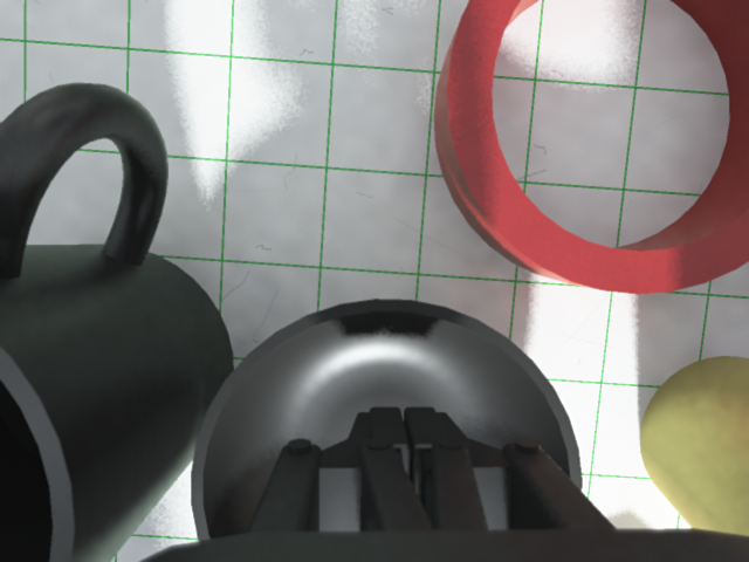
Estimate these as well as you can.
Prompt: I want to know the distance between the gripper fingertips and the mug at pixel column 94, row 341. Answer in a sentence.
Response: The gap from the gripper tips to the mug at pixel column 94, row 341 is around 7.2 centimetres.

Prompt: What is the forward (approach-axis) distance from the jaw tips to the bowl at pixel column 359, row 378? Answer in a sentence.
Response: Counting only the direction the gripper points, the bowl is ahead of the jaw tips by 2.3 centimetres.

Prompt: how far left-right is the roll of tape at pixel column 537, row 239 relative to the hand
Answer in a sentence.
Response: For the fingers to line up with the roll of tape, the hand should shift 3.3 centimetres right.

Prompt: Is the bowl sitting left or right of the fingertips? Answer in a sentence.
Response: The bowl lies to the gripper's left.

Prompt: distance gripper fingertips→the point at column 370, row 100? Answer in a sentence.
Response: The point at column 370, row 100 sits 9.6 centimetres from the gripper's fingertips.

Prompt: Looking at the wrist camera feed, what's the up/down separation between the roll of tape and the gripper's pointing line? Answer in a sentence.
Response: In gripper coordinates, the vertical delta from the gripper's pointing axis to the roll of tape is 5.1 centimetres up.

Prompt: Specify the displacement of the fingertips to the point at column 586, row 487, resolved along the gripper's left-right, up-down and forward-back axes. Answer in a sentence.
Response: Getting the fingertips onto the point at column 586, row 487 requires moving 6.0 centimetres right, 2.6 centimetres down and 2.6 centimetres forward.

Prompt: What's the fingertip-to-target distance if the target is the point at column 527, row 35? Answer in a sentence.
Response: The separation between the fingertips and the point at column 527, row 35 measures 11.9 centimetres.

